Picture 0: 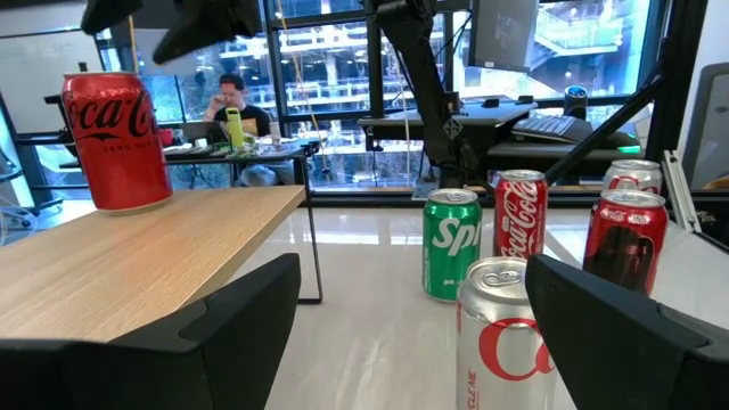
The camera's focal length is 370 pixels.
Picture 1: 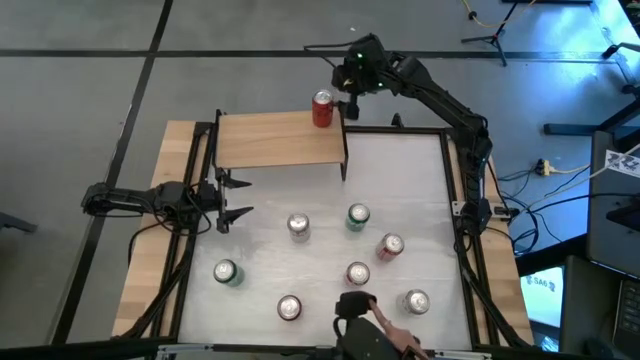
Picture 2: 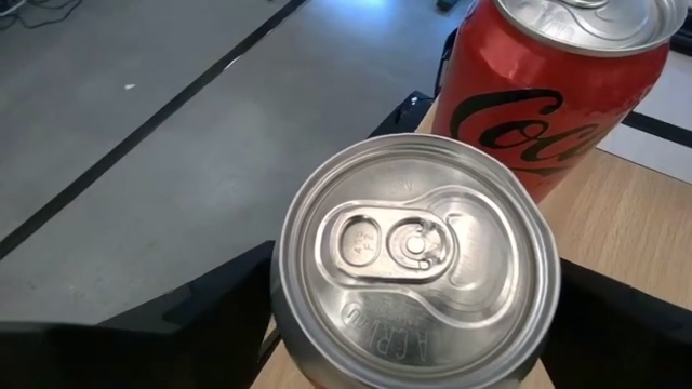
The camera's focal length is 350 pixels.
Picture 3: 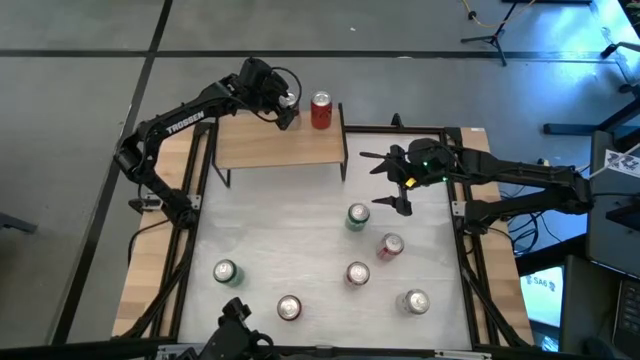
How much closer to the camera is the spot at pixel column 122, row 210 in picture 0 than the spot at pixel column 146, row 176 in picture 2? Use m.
1.09 m

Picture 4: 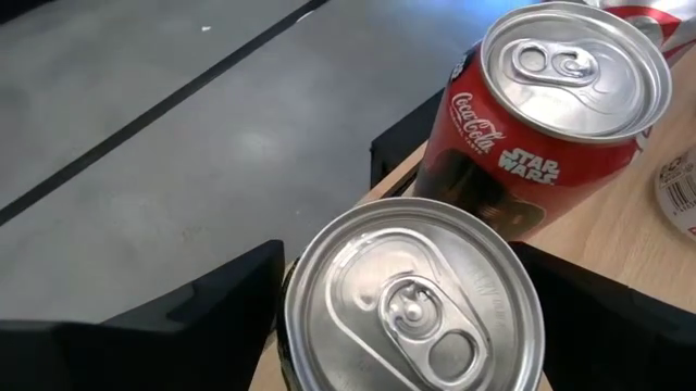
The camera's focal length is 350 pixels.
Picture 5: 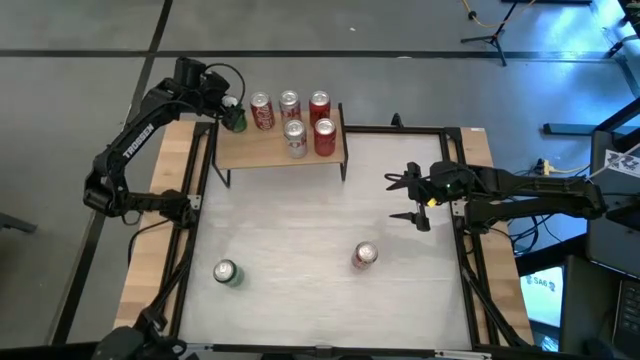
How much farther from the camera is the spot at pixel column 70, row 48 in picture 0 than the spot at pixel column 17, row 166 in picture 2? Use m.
1.72 m

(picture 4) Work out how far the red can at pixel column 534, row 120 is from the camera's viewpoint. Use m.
0.10 m

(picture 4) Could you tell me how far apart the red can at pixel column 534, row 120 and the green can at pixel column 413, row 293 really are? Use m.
0.06 m

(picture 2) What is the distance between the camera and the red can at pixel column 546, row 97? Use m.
0.10 m

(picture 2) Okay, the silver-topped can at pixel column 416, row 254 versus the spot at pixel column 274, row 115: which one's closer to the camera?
the silver-topped can at pixel column 416, row 254

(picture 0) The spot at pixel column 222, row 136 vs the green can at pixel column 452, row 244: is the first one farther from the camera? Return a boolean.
true

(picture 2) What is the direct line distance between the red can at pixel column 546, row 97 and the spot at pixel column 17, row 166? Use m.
1.98 m

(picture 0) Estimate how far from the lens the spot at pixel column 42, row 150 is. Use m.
3.57 m

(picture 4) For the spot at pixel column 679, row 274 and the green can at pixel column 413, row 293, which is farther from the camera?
the spot at pixel column 679, row 274

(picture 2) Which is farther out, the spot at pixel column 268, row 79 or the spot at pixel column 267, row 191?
the spot at pixel column 268, row 79

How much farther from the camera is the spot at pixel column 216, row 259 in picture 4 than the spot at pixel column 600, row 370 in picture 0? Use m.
1.11 m

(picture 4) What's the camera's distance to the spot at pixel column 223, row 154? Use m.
1.37 m

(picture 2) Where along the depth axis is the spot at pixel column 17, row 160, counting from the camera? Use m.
1.47 m

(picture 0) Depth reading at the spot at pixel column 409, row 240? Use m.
0.60 m

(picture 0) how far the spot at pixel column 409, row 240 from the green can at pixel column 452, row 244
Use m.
0.21 m

